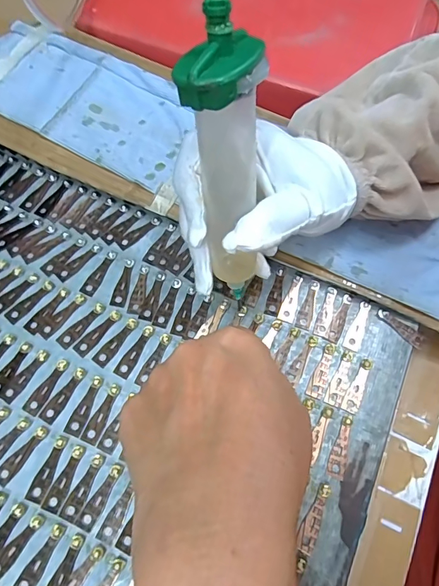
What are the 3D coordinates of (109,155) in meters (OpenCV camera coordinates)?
(-0.079, -0.100, 0.303)

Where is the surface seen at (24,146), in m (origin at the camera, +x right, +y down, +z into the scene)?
(-0.140, -0.106, 0.308)

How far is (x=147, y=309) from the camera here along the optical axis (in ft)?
0.888

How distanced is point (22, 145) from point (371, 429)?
1.004 feet

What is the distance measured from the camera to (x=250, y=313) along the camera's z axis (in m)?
0.267

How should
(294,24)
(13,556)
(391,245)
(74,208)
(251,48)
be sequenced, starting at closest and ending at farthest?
(251,48) → (13,556) → (391,245) → (74,208) → (294,24)

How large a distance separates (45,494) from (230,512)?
15.3 centimetres

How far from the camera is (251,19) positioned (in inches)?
14.03

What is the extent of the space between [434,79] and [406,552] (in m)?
0.284

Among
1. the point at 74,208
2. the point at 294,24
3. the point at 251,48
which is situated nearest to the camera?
the point at 251,48

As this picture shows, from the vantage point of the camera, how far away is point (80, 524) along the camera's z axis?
8.76 inches

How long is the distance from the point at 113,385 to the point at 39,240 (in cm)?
11.8

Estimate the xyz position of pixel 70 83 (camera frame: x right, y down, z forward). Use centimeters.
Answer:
(-11.4, -16.2, 32.4)

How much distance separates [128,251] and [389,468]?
0.222 m

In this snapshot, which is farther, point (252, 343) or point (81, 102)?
point (81, 102)

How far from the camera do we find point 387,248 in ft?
0.891

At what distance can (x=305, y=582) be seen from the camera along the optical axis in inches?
8.11

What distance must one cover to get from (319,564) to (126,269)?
0.677ft

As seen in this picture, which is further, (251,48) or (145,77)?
(145,77)

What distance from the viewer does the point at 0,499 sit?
228 mm

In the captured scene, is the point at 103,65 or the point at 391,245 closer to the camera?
the point at 391,245

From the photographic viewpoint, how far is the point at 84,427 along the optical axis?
242 mm

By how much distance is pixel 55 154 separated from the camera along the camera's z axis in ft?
1.004
